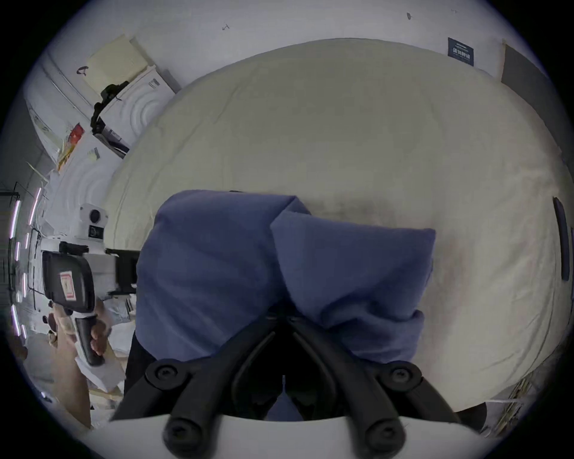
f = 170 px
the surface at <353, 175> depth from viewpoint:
13.7 centimeters
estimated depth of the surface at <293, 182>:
15.2 centimeters
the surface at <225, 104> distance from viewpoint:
27.6 centimeters
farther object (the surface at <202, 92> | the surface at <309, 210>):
The surface at <202, 92>
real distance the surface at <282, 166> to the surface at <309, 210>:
5.7 centimeters
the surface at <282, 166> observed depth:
16.2 centimeters
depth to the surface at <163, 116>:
51.1 centimeters
